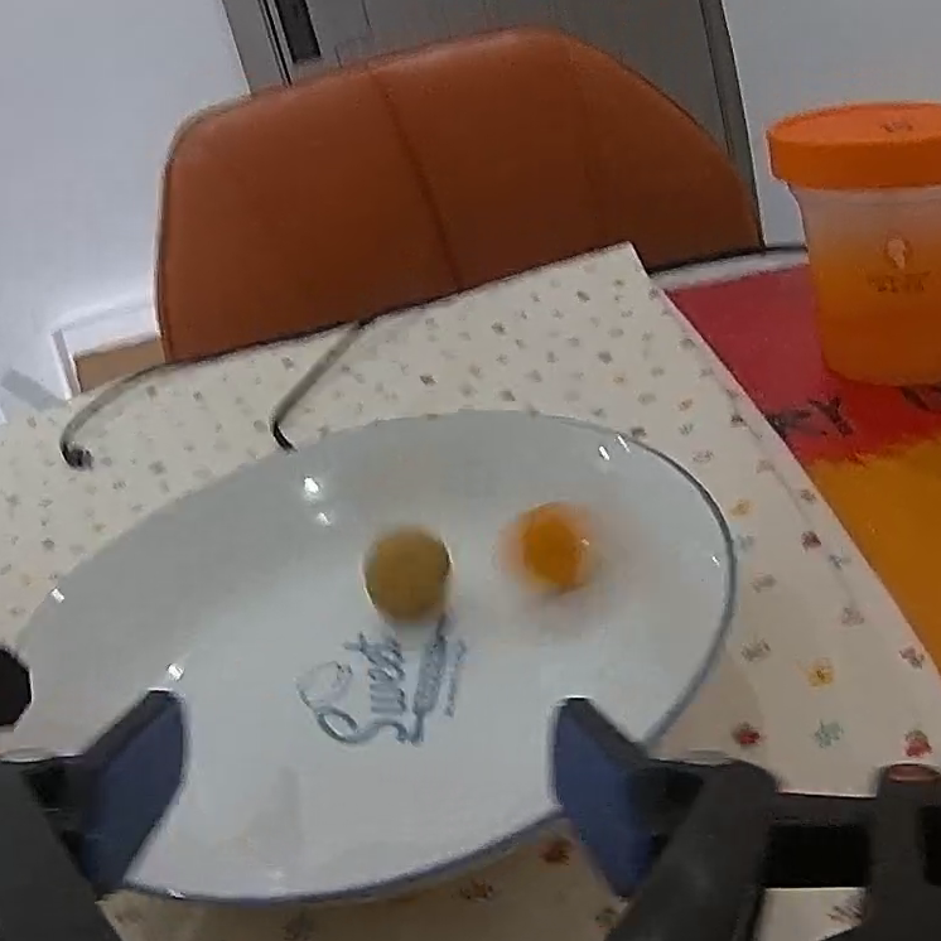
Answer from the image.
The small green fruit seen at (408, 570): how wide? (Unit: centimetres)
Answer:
2.6
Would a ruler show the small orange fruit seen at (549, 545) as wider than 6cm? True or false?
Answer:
False.
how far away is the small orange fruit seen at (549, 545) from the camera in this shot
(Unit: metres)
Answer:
0.274
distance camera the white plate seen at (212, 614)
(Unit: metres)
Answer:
0.311
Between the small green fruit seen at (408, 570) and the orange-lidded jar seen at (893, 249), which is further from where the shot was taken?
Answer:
orange-lidded jar
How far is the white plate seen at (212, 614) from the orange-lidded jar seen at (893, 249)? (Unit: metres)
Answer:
0.291
